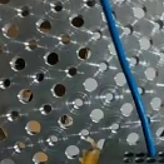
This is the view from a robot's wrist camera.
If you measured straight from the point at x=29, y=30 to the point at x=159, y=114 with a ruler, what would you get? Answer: 9.6 centimeters
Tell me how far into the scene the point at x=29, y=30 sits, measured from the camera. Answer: 24.4 centimeters
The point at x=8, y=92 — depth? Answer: 24.5 centimeters
